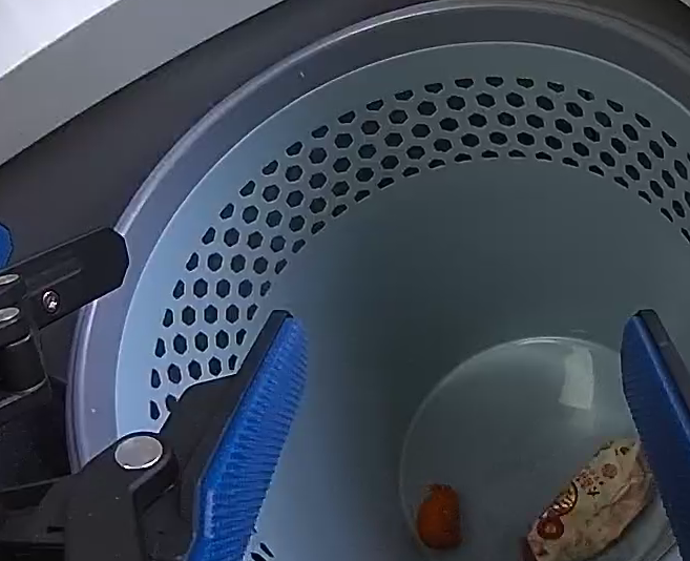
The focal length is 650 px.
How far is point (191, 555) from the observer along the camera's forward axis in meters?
0.07

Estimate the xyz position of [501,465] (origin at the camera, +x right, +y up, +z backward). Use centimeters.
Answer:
(9.8, -12.4, -40.4)

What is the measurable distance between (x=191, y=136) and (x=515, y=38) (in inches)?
5.79

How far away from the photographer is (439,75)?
278 mm

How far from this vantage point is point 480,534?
1.262ft

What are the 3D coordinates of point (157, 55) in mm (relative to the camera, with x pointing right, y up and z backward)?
(-84, 93, -259)

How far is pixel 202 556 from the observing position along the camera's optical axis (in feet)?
0.24

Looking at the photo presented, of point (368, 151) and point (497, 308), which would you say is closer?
point (368, 151)

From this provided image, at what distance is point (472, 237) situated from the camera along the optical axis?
358 millimetres

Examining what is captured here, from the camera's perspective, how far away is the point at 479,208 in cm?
34.0

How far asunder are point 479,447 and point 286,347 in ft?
1.10

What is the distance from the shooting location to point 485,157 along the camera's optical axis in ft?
1.03

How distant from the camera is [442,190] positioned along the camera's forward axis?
334 millimetres

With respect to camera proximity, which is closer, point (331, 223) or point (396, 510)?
point (331, 223)

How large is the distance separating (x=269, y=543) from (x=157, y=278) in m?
0.12

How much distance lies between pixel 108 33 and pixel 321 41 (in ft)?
0.31

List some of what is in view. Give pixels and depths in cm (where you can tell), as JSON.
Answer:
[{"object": "printed wrapper", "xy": [591, 502]}, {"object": "orange scrap", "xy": [441, 518], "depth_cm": 39.6}, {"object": "grey perforated trash bin", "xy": [460, 19], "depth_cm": 25.1}]

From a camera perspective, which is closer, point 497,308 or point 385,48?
point 385,48
